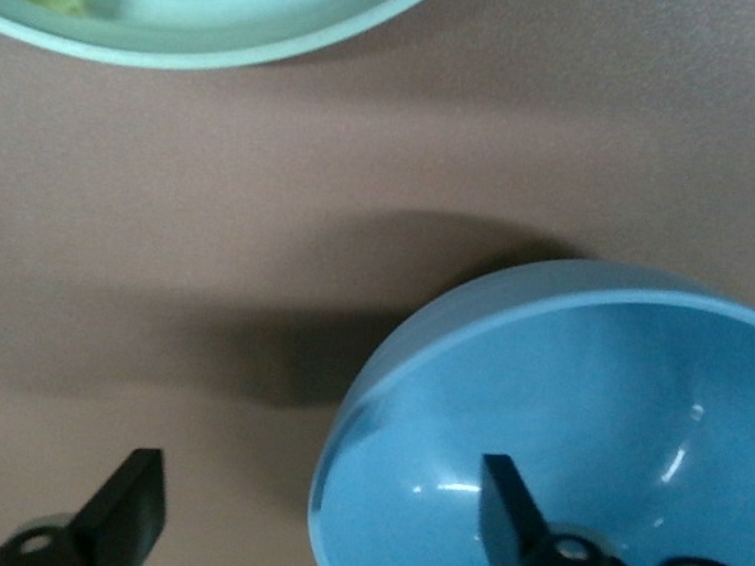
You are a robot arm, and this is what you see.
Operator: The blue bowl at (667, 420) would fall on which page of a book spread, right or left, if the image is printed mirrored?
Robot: left
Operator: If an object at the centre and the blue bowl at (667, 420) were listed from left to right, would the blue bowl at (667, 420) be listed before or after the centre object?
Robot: after
